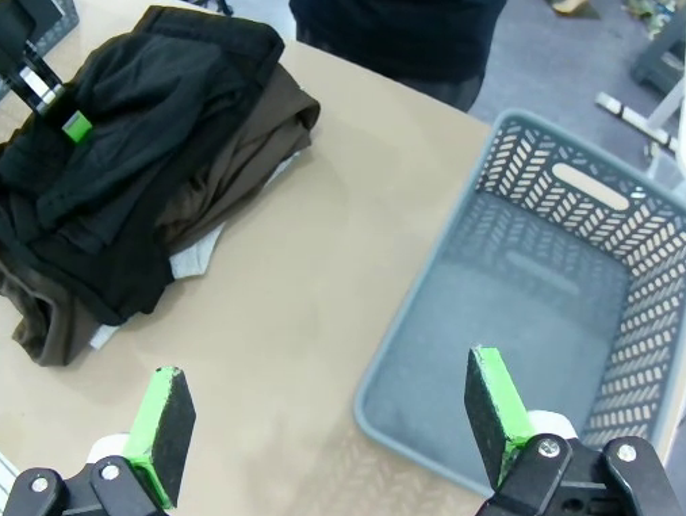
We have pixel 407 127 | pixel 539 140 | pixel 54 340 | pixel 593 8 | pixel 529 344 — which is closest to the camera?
pixel 54 340

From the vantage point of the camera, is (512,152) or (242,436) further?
(512,152)

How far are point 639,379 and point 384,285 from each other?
0.254m

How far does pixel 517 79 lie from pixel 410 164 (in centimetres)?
149.4

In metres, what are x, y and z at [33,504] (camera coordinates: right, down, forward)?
(-0.062, 0.050, 0.076)

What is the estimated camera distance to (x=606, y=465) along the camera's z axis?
87 millimetres

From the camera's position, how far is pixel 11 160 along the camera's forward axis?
351mm

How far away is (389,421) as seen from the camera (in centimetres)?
41.9

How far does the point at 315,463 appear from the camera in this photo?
404mm

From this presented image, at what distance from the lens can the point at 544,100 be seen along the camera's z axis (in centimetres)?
172.4

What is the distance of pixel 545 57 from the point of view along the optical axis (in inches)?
71.77

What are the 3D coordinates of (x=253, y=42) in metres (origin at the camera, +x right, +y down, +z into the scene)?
(-0.085, -0.202, 0.428)

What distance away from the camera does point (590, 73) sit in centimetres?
181.3

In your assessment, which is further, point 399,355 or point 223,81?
point 399,355

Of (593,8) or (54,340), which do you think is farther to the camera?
(593,8)

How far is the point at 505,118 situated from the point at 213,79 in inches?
9.93

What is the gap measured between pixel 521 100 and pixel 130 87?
1651 millimetres

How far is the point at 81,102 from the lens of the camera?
0.380 meters

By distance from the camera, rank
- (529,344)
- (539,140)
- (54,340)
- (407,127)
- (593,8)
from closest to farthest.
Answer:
(54,340), (539,140), (529,344), (407,127), (593,8)

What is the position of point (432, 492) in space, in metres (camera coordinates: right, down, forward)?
(0.078, 0.207, 0.398)

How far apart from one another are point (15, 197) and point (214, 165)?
0.188 metres

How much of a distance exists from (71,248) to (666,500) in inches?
16.49

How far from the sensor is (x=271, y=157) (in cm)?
46.3
